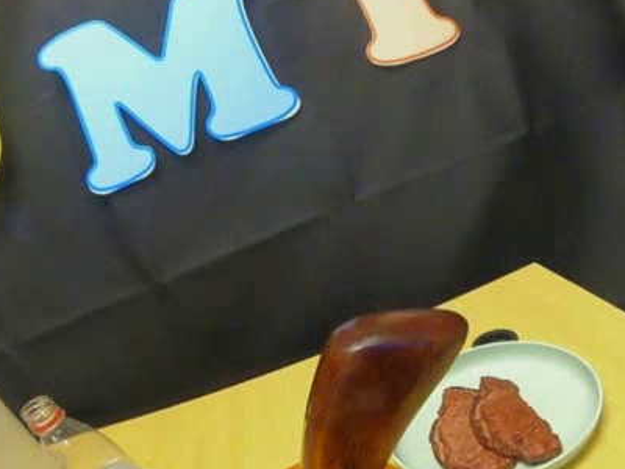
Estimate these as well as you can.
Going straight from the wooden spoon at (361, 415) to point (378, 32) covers 79 cm.
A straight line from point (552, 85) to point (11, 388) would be 114 cm long.
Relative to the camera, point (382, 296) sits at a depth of 82 cm.
